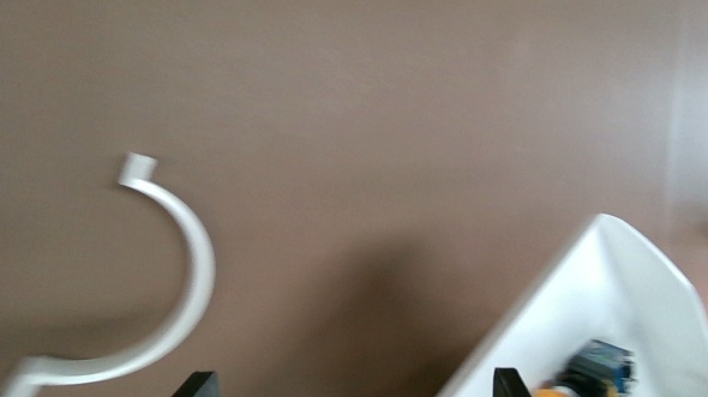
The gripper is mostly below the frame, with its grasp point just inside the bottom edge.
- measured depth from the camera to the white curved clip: 13 inches
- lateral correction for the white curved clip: left: 10 inches
